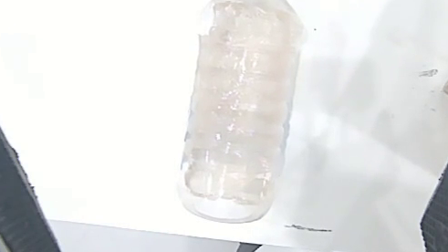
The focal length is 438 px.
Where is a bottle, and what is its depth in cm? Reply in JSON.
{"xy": [239, 93], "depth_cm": 27.1}
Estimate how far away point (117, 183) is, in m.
0.343
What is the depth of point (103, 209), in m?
0.347
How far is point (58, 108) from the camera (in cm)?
33.3
